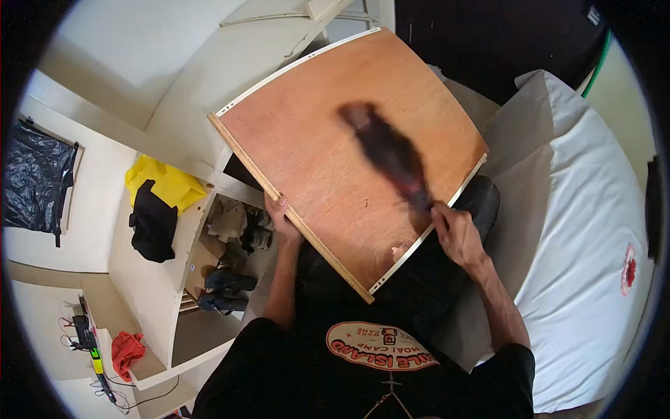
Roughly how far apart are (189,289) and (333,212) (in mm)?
877

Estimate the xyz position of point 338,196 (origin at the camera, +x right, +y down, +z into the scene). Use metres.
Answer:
(0.005, -0.024, 0.361)

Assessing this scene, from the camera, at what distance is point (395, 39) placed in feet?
1.344

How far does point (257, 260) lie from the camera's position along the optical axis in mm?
862

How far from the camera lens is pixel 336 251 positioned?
35.9 centimetres

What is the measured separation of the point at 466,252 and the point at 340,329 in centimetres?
23.8

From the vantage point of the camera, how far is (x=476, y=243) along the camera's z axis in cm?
30.0

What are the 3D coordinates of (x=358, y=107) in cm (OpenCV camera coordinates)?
(4.3, -18.7, 35.8)

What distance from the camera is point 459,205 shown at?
0.410 metres

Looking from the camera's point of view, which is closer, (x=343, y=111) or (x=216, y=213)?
(x=343, y=111)

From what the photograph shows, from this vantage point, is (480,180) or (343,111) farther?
(480,180)

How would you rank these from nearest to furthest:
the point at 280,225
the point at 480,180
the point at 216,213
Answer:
the point at 280,225 → the point at 480,180 → the point at 216,213

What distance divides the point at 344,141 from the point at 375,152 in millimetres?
59

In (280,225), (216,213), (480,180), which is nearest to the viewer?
(280,225)

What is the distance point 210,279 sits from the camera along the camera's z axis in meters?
0.758

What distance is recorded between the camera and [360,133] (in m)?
0.368

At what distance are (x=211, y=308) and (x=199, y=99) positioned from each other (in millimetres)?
838

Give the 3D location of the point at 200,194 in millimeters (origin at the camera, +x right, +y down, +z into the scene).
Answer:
(-260, -31, 359)

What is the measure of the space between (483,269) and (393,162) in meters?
0.248

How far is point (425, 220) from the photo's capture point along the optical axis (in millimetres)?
394

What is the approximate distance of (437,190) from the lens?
405 millimetres

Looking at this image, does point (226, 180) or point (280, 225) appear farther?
point (226, 180)

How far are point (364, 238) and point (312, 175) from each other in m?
0.140
